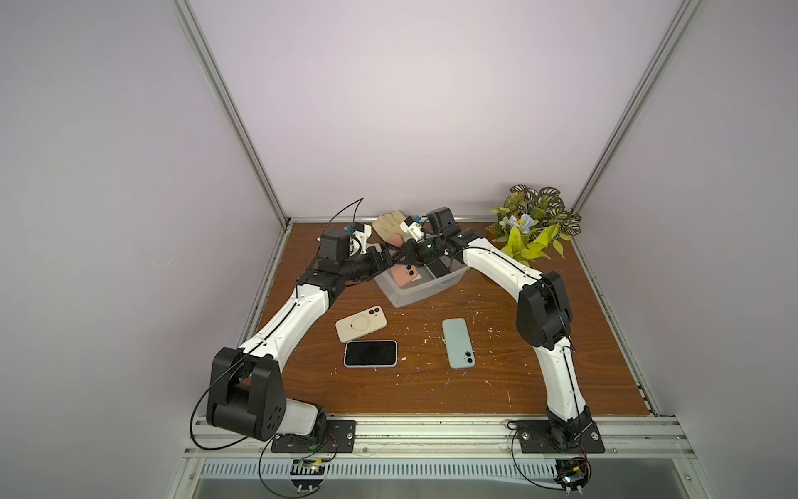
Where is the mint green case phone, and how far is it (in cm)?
(459, 342), 90.4 cm
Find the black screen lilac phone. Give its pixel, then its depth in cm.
(358, 354), 89.1 cm
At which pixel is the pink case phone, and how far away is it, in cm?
(403, 274), 85.5 cm
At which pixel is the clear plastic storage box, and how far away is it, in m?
(426, 282), 0.885 m
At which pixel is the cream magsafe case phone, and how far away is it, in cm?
(354, 327), 93.5 cm
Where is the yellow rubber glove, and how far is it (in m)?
(387, 227), 1.199 m
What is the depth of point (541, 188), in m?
0.94
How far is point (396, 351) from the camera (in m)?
0.88
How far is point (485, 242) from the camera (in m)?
0.70
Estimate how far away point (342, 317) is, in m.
0.96
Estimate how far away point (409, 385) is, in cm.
83.6
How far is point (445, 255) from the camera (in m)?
0.74
